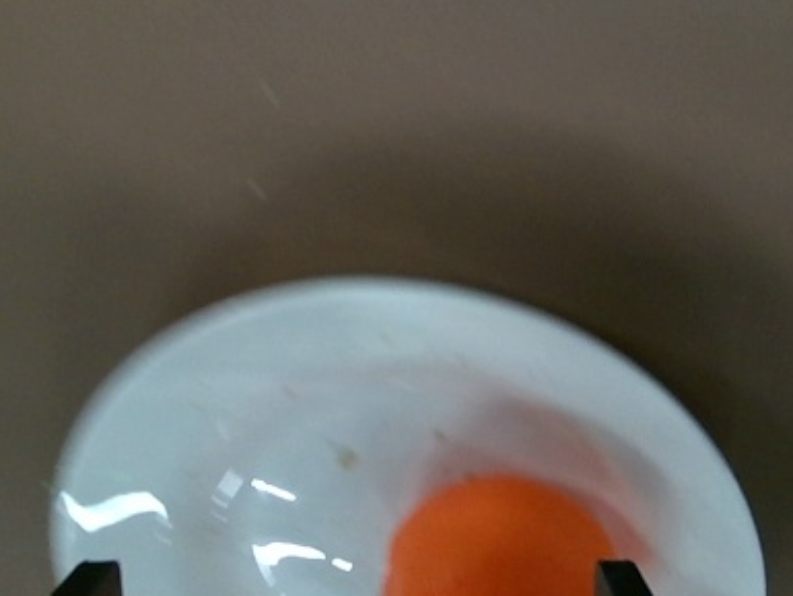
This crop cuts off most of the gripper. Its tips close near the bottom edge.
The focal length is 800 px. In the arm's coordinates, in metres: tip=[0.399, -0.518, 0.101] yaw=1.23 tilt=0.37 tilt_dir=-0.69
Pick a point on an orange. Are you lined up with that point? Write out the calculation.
Orange: at (489, 590)
Where the gripper would land: (411, 362)
Offset right in the image ~ 0.026 m
Offset up in the image ~ -0.055 m
Image right, in the arm's axes = (cos(yaw), sin(yaw)) = (cos(1.23), sin(1.23)) = (0.334, 0.942)
Image up, in the arm's axes = (-sin(yaw), cos(yaw)) = (-0.942, 0.334)
Move = offset right * image right + offset up * image up = 0.026 * (0.334, 0.942) + (-0.055) * (-0.942, 0.334) = (0.060, 0.006) m
Target = tip + move = (0.399, -0.518) + (0.060, 0.006) = (0.459, -0.512) m
Length of the move = sqrt(0.060**2 + 0.006**2) = 0.060 m
Lined up (within 0.02 m)? 0.060 >= 0.02, so no
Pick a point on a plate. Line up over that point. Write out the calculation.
Plate: at (250, 460)
Where the gripper would land: (411, 362)
Offset right in the image ~ -0.057 m
Offset up in the image ~ -0.046 m
Image right, in the arm's axes = (cos(yaw), sin(yaw)) = (cos(1.23), sin(1.23)) = (0.334, 0.942)
Image up, in the arm's axes = (-sin(yaw), cos(yaw)) = (-0.942, 0.334)
Move = offset right * image right + offset up * image up = -0.057 * (0.334, 0.942) + (-0.046) * (-0.942, 0.334) = (0.024, -0.069) m
Target = tip + move = (0.399, -0.518) + (0.024, -0.069) = (0.423, -0.587) m
Length of the move = sqrt(0.024**2 + (-0.069)**2) = 0.073 m
Lined up already (within 0.02 m)? 0.073 >= 0.02, so no
